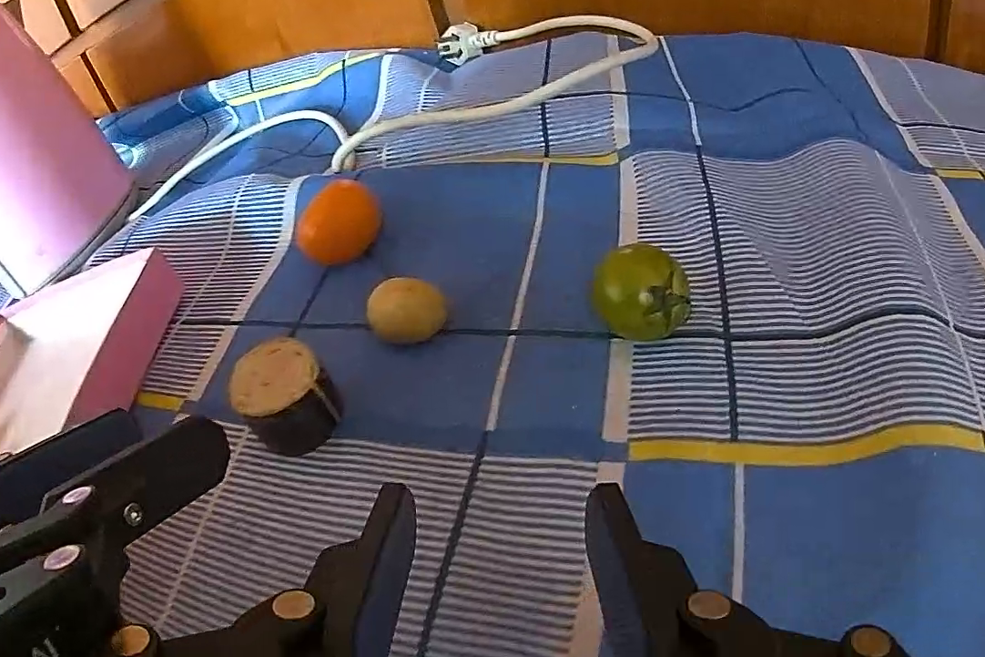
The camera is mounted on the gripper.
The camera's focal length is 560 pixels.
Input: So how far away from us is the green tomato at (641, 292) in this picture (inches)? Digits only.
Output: 6.8
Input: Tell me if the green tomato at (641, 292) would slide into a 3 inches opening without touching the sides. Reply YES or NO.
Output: YES.
